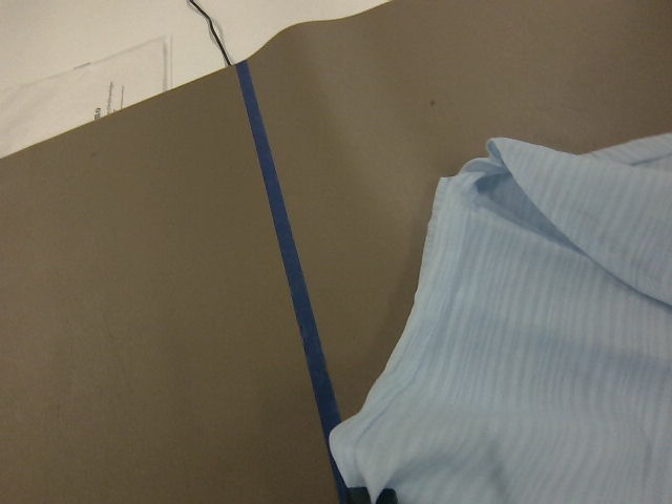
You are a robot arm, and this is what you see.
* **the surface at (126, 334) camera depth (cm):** 30
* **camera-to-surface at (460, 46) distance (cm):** 35
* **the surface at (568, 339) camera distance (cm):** 23
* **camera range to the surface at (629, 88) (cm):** 30
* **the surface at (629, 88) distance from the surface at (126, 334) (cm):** 35
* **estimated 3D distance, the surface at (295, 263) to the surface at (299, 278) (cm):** 1
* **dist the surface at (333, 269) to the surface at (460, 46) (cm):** 19
